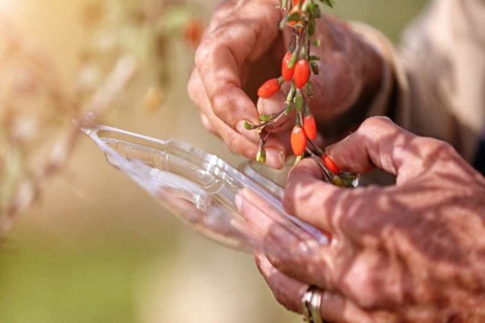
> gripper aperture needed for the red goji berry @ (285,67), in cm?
Approximately 0.7 centimeters.
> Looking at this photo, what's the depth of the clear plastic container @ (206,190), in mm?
Approximately 507 millimeters.
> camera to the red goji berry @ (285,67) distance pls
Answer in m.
Approximately 0.491 meters.
